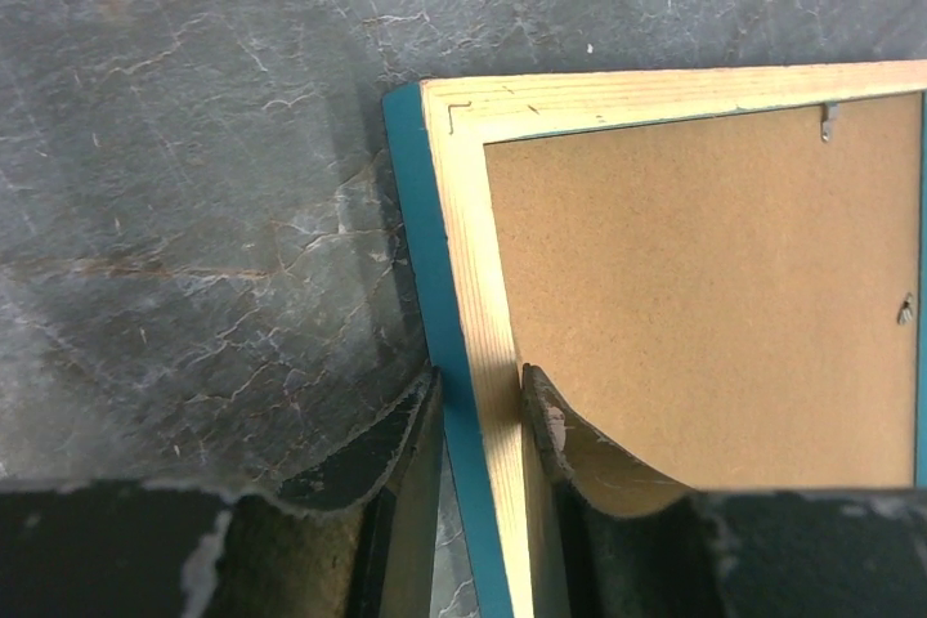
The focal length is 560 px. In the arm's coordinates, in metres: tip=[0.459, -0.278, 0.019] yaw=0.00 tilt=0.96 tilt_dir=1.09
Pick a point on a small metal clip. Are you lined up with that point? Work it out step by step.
Small metal clip: pixel (829, 116)
Going straight down, the gripper lands at: (480, 380)
Offset right in the picture ~ 0.186 m
Offset up in the picture ~ 0.097 m
Picture right, in the arm's axes = (cos(yaw), sin(yaw)) = (cos(0.00), sin(0.00)) = (1.000, 0.000)
Picture up, in the arm's axes = (-sin(yaw), cos(yaw)) = (0.000, 1.000)
Move = offset right * picture right + offset up * picture up = 0.186 * (1.000, 0.000) + 0.097 * (0.000, 1.000) = (0.186, 0.097) m
Goal = tip + move = (0.459, -0.278) + (0.186, 0.097) = (0.645, -0.181) m
Distance to move = sqrt(0.186**2 + 0.097**2) = 0.210 m
Lined up (within 0.02 m)? 0.210 >= 0.02, so no
